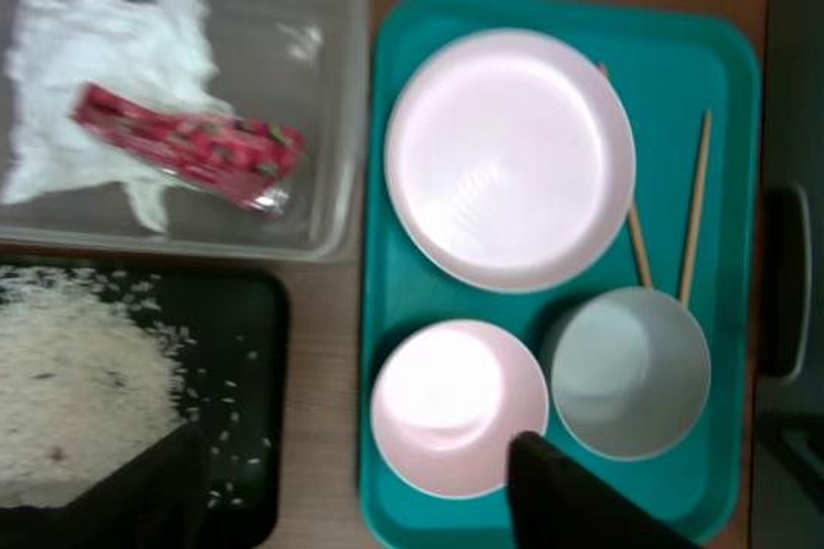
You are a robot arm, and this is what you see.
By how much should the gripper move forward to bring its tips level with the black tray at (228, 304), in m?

0.24 meters

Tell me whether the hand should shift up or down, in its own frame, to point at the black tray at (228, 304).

Down

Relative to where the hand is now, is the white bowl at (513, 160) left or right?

Right

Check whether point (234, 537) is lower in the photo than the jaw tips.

Yes

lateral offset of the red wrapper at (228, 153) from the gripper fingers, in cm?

Left by 8 centimeters

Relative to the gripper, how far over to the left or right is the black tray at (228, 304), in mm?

Left by 94 millimeters

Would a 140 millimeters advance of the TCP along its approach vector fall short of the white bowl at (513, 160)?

Yes

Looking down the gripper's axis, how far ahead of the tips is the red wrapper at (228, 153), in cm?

24 centimeters

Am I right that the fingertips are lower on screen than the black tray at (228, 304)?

Yes

